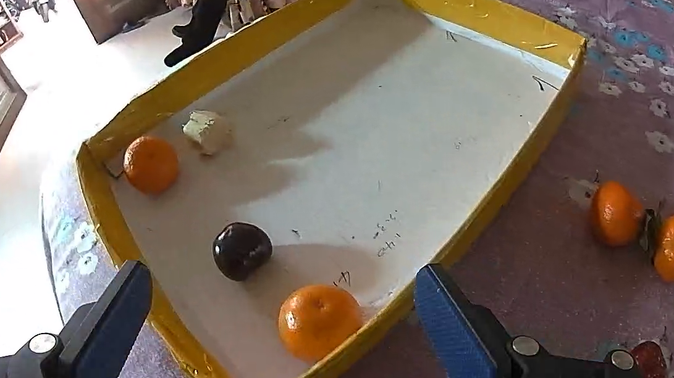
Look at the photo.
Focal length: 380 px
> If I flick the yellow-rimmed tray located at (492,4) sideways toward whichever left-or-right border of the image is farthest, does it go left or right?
Left.
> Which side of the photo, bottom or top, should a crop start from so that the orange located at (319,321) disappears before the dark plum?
Bottom.
